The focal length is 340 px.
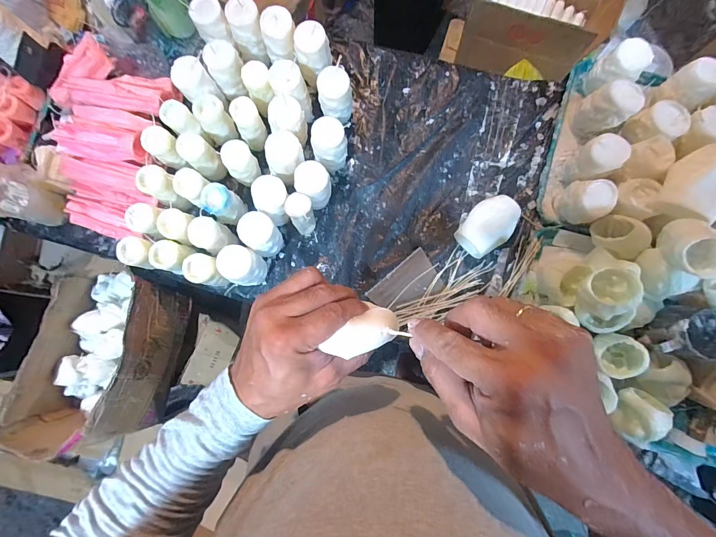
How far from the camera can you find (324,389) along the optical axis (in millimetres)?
266

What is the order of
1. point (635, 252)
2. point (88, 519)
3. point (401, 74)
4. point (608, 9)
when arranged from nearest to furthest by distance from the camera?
1. point (88, 519)
2. point (635, 252)
3. point (401, 74)
4. point (608, 9)

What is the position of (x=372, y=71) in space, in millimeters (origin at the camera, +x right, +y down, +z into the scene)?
(30, -414, 707)

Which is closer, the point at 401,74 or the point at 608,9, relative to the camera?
the point at 401,74

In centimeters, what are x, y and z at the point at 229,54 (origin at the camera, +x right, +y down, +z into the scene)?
(-23.0, -38.4, 60.4)

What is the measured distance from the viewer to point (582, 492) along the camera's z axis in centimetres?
18.6

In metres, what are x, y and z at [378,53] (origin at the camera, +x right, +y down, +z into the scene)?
(0.044, -0.452, 0.708)

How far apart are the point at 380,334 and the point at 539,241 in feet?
1.68

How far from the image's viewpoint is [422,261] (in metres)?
0.67

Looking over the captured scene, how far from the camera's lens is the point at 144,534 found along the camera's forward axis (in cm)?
26.3

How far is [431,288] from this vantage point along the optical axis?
659 millimetres

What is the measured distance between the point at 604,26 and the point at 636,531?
1.22 meters

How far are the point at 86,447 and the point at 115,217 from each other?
17.70 inches

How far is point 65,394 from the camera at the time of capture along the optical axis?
80.0cm

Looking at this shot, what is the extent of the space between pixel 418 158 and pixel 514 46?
605mm

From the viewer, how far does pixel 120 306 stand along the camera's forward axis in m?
0.81

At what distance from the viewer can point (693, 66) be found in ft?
1.89

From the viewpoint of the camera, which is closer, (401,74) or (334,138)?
(334,138)

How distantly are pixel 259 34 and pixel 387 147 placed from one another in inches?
12.48

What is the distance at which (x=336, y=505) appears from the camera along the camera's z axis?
8.51 inches

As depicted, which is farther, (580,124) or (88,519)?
(580,124)

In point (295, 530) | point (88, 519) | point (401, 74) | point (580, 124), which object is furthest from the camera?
point (401, 74)

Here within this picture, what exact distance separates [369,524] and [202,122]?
2.163 ft
